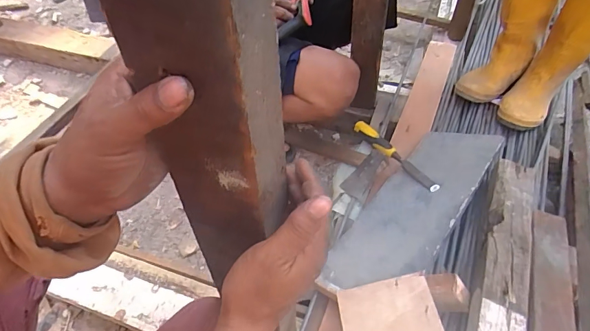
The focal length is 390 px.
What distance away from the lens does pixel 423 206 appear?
72.2 cm

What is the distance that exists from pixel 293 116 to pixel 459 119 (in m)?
0.434

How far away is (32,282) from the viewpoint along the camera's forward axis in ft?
1.529

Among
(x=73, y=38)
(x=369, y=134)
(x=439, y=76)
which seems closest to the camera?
(x=369, y=134)

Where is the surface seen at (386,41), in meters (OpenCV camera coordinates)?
(0.345, -0.467, 1.459)

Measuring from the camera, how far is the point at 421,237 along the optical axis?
66.5 centimetres

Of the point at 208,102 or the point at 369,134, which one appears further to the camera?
the point at 369,134

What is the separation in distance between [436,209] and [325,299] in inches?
10.18

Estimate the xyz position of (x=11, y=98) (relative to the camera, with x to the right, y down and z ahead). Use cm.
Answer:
(-89.3, -21.1, 122.0)

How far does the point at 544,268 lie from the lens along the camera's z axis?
597 mm

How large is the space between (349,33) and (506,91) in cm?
40.9

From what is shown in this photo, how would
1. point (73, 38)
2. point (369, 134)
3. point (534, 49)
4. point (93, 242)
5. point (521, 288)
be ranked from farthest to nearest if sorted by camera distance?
point (73, 38) → point (534, 49) → point (369, 134) → point (521, 288) → point (93, 242)

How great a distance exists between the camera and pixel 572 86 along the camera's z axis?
40.66 inches

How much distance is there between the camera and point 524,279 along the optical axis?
58.9 centimetres

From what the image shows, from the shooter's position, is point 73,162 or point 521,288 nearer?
point 73,162

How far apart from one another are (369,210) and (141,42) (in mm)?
612

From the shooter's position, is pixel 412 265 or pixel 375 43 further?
pixel 375 43

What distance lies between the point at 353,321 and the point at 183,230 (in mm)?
463

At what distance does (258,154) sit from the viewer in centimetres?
24.9

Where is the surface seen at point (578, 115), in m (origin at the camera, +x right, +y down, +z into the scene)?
(0.695, -0.122, 0.950)

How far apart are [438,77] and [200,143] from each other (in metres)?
0.979

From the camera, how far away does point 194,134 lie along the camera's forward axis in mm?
249

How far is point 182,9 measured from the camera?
18.3cm
